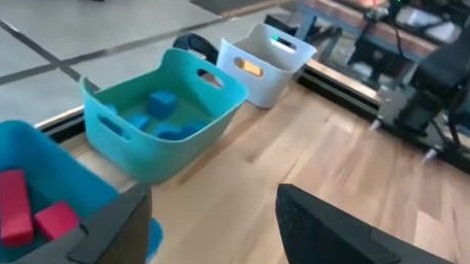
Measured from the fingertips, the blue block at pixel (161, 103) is 35.8 centimeters away.
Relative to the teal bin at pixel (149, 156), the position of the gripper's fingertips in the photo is lower.
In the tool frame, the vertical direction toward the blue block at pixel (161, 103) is down.
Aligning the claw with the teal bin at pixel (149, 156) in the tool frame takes 5.2 centimeters to the left and 7.3 centimeters down.
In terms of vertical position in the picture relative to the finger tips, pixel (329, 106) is further up.
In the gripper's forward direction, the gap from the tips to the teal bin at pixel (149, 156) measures 21.7 centimeters.
